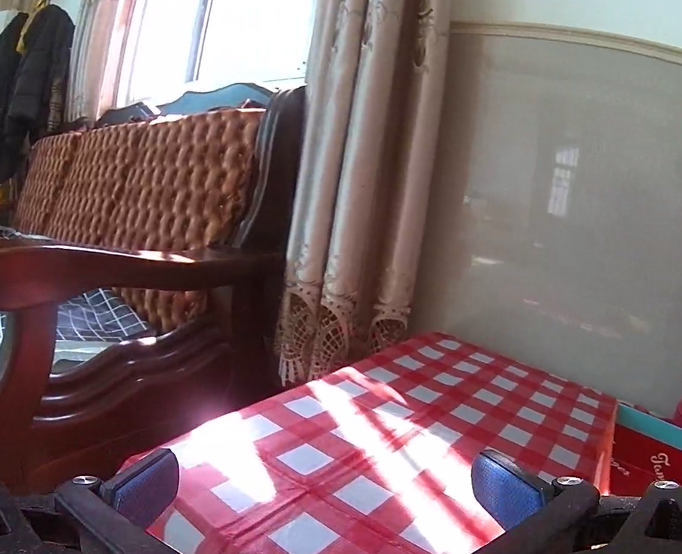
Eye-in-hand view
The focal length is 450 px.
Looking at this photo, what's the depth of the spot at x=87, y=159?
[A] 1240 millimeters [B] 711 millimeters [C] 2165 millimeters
A
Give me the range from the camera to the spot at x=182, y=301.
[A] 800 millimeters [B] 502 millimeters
A
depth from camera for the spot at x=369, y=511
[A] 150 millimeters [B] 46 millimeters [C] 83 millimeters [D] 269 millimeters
D
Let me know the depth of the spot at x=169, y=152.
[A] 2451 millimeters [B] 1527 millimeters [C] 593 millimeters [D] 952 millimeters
D
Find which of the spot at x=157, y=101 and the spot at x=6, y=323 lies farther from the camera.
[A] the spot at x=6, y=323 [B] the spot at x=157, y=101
B
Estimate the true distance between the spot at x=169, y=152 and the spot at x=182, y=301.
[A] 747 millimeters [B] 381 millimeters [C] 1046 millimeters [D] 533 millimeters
B
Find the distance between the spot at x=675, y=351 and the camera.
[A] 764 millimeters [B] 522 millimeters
B
